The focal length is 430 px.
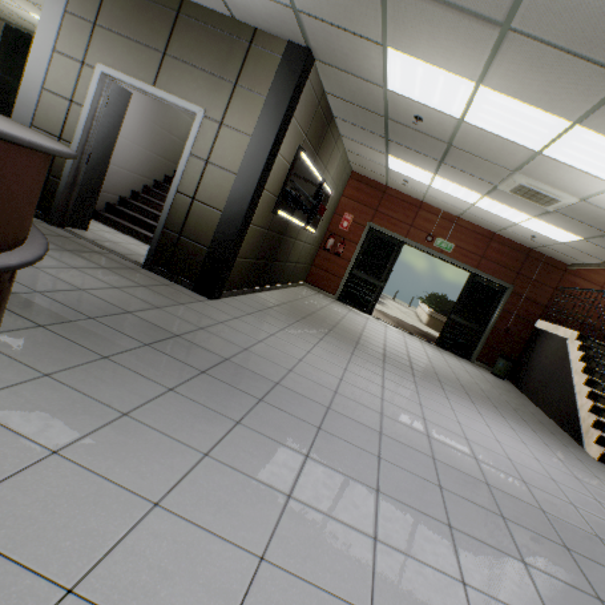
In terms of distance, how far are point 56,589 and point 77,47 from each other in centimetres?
650

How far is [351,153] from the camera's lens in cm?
947

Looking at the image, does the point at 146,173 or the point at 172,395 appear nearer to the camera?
the point at 172,395

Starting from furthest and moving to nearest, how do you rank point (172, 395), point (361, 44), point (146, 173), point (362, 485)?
point (146, 173) > point (361, 44) > point (172, 395) > point (362, 485)

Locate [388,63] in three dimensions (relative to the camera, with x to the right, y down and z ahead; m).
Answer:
(0.94, -2.54, 4.64)

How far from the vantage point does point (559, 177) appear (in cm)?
542

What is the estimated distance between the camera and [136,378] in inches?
111

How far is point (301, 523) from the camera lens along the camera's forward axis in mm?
2040

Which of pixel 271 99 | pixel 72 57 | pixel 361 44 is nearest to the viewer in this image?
pixel 361 44

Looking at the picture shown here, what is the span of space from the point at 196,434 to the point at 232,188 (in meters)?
3.81

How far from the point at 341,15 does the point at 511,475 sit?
469 cm

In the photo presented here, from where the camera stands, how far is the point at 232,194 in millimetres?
5568

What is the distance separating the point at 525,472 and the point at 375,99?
4.93 meters

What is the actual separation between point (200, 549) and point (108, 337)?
2.05 m

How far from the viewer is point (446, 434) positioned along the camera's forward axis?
4.30 m

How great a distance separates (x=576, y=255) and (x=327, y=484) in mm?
9148

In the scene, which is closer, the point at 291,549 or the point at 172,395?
the point at 291,549

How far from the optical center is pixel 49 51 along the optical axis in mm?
5920

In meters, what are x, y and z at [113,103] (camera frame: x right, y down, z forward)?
(-2.55, -2.70, 6.17)

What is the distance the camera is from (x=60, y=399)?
89.7 inches

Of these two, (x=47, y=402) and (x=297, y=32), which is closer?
(x=47, y=402)

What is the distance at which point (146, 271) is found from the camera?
19.0ft

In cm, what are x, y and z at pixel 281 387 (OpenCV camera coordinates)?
(-17, 75, 370)
